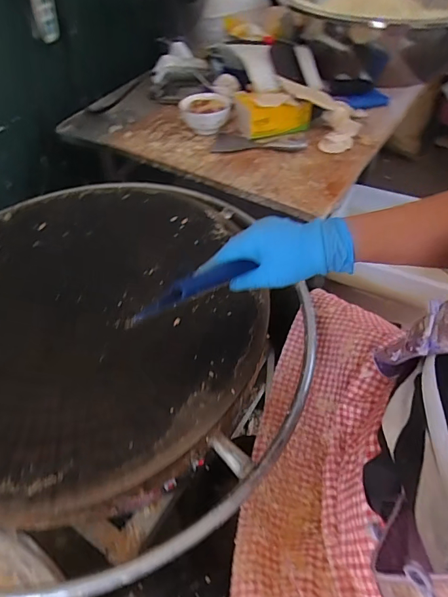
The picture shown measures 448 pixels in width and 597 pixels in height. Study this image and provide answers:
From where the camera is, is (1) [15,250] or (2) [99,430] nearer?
(2) [99,430]

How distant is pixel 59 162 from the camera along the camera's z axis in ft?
4.121

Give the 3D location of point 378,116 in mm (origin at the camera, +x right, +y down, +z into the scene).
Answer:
(380, -446, 956)

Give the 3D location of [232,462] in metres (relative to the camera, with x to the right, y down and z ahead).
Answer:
(0.010, 0.197, 0.467)

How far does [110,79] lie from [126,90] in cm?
29.8

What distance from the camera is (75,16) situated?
113.4 centimetres

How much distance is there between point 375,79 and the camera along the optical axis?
3.337 ft

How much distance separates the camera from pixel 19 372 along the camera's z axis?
20.23 inches

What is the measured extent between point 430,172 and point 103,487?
191.0 cm

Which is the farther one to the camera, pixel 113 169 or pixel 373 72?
pixel 113 169

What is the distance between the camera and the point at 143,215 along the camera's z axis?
28.29 inches

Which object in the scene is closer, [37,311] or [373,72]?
[37,311]

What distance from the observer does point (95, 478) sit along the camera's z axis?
42.4 centimetres

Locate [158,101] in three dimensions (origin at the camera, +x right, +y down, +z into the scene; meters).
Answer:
(-0.186, -0.562, 1.108)

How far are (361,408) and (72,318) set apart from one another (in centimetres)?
43.0

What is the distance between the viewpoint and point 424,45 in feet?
3.145

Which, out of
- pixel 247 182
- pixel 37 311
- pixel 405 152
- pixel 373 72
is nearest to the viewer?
pixel 37 311

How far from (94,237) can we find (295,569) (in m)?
0.575

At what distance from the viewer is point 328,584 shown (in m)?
0.408

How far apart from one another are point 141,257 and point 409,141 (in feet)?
4.964

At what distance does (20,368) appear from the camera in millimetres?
518

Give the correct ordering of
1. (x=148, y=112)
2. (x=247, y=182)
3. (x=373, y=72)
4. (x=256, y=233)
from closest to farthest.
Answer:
(x=256, y=233)
(x=247, y=182)
(x=373, y=72)
(x=148, y=112)

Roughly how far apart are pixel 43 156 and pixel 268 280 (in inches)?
42.06
